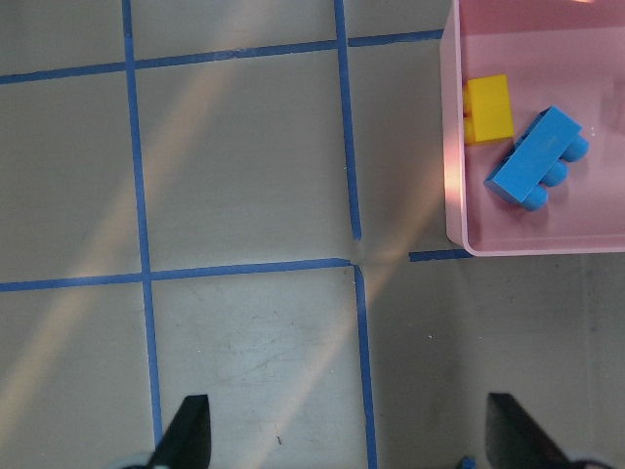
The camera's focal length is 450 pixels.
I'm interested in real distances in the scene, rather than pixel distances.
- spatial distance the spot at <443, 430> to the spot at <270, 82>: 0.432 metres
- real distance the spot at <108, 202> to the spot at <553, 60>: 0.518 metres
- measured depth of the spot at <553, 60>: 0.484 metres
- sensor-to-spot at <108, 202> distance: 0.520 metres
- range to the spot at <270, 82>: 0.506 metres
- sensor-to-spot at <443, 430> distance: 0.499 metres
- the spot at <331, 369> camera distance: 0.506 metres
